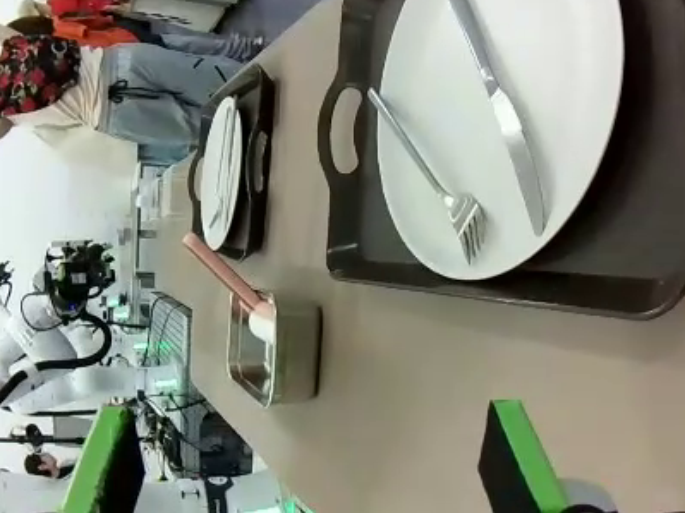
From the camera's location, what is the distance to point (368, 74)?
58.0 centimetres

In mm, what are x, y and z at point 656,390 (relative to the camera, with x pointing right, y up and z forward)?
(161, -68, 286)

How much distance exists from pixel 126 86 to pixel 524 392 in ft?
5.48

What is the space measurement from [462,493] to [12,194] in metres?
4.39

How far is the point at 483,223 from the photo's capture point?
40.3 cm

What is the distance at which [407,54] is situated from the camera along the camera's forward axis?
490 millimetres

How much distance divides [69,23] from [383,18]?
11.493 feet

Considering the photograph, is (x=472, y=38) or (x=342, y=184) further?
(x=342, y=184)

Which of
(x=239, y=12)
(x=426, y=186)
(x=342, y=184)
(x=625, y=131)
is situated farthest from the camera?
(x=239, y=12)

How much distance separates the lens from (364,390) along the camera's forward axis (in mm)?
565

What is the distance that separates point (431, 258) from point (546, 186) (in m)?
0.12

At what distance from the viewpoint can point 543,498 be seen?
0.327ft

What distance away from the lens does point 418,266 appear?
0.49m

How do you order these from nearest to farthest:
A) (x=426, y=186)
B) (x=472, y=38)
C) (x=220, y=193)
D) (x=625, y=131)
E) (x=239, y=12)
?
(x=625, y=131) < (x=472, y=38) < (x=426, y=186) < (x=220, y=193) < (x=239, y=12)

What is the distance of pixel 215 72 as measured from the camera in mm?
1898

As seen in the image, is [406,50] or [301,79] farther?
[301,79]

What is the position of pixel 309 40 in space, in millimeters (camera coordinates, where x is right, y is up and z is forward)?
(-40, 273, 752)

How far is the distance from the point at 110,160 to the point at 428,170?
3.34 m

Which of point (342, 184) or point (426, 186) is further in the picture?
point (342, 184)

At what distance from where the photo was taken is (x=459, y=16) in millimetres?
418

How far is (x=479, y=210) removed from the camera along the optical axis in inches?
16.00

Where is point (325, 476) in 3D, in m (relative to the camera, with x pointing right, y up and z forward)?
(-0.017, -0.234, 0.634)

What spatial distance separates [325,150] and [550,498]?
0.53 metres
